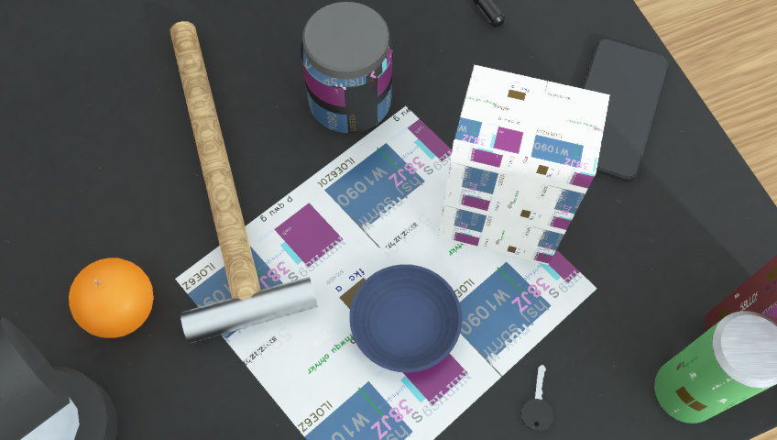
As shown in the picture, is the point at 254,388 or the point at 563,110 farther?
the point at 254,388

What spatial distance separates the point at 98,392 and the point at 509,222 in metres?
0.351

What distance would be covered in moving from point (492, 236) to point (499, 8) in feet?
0.899

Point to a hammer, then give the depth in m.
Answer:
(226, 215), 0.684 m

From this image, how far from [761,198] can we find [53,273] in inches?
25.21

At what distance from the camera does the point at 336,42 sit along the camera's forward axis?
2.197 ft

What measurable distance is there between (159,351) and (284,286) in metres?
0.118

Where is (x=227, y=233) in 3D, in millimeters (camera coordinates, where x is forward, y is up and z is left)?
(677, -11, 138)

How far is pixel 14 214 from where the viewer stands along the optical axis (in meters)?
0.711

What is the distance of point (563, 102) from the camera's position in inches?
22.15

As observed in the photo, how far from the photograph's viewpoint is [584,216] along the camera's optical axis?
0.715m

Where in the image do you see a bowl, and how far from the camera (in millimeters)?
(405, 318), 668 millimeters

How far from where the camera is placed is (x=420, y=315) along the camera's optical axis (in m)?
0.669

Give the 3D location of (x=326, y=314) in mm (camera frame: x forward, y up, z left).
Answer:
(673, -81, 53)

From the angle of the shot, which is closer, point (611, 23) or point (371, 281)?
point (371, 281)

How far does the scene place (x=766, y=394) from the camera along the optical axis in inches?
25.50

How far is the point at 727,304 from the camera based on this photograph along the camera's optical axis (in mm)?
630

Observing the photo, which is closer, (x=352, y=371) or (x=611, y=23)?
(x=352, y=371)

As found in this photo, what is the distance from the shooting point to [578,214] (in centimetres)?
71.6
